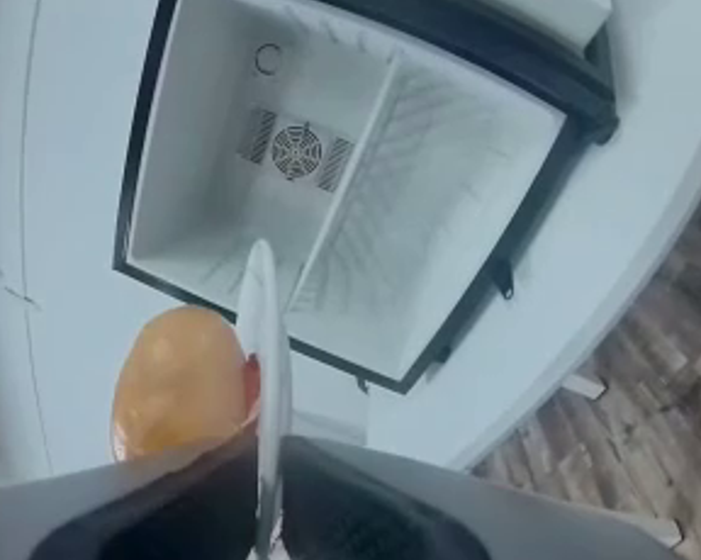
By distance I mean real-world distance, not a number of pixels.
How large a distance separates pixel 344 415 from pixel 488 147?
1.222 metres

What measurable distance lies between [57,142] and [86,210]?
27.0 cm

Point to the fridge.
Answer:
[354, 176]

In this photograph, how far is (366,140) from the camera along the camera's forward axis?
0.403 metres

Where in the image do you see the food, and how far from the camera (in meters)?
[178,383], 0.136 meters

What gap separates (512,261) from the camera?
0.436 metres

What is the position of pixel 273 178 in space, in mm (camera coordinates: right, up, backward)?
(-126, 170, -594)

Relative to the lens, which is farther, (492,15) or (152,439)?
(492,15)

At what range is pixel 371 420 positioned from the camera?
25.94 inches

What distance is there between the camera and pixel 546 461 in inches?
43.17

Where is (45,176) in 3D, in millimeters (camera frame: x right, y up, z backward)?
(-1109, 377, -1030)

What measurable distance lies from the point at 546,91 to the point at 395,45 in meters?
0.154

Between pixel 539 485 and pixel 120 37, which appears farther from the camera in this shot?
pixel 539 485

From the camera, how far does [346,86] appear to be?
0.521 m

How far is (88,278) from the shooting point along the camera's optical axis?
1238 millimetres

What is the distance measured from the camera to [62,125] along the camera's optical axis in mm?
938

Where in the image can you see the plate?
(261, 337)

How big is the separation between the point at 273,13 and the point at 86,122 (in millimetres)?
969

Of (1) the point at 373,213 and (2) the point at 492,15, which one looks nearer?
(2) the point at 492,15

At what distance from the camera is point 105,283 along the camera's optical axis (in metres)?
1.241
